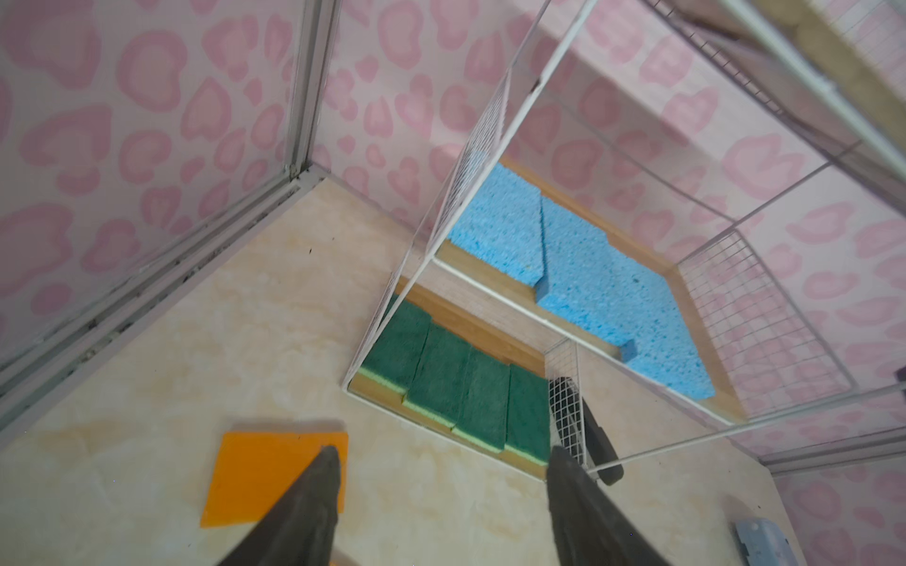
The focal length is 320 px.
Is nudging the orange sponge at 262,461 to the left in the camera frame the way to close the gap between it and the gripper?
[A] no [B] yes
[A] no
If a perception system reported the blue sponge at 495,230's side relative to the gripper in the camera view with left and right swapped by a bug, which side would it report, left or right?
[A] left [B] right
[A] left
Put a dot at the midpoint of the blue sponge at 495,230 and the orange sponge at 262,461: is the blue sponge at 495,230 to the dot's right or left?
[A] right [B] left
[A] right
